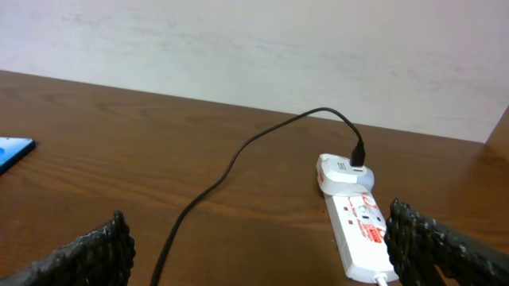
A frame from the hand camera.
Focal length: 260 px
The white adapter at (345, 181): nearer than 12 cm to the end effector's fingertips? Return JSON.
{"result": false}
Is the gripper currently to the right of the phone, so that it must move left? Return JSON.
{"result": true}
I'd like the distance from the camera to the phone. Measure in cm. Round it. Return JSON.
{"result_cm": 37}
